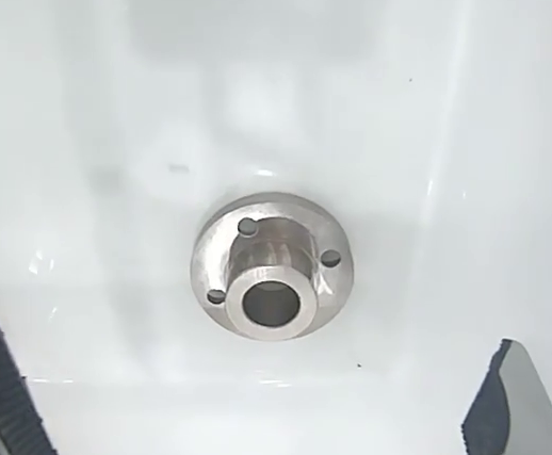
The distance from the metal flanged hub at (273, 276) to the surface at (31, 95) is 9.1 cm.
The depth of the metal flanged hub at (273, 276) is 15.8 cm.
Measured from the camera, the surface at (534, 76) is 15.7 cm away.
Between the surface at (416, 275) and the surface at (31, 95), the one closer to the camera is the surface at (31, 95).
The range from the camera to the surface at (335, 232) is 17.4 cm.
